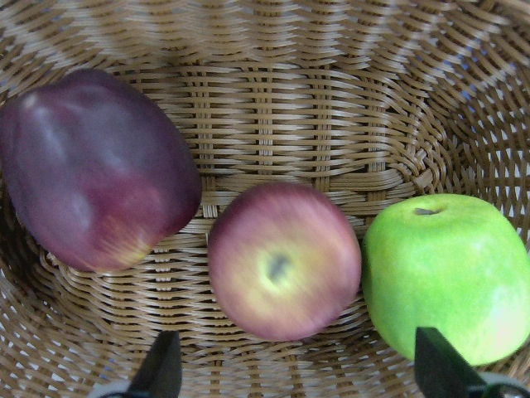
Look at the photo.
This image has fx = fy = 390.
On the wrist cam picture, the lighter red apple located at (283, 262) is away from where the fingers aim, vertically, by 3.0 cm up.
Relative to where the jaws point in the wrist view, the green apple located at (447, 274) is 2.4 cm up.
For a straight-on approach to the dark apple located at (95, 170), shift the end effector 7.7 cm left and 7.0 cm up.
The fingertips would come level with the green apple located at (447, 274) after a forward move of 0.9 cm.
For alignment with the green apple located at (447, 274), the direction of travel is right.
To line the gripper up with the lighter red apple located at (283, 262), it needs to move 0.5 cm left.
